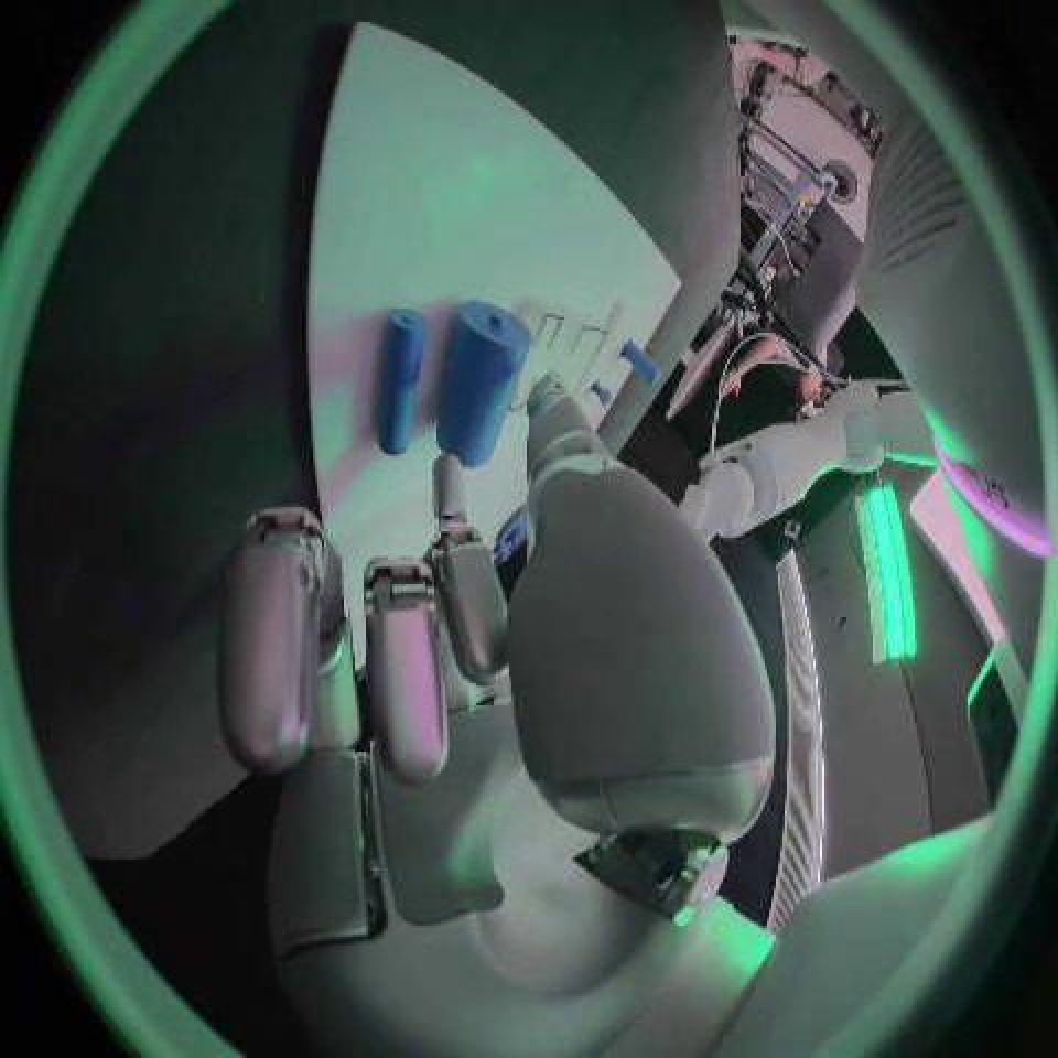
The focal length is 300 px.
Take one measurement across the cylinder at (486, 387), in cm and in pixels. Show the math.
Physical span ≈ 3.1 cm
Opposite edges: (444, 377), (513, 394)
Apparent span = sqrt((513 - 444)^2 + (394 - 377)^2) = 71 px
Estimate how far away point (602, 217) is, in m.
0.129
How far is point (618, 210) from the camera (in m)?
0.133
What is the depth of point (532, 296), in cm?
14.2
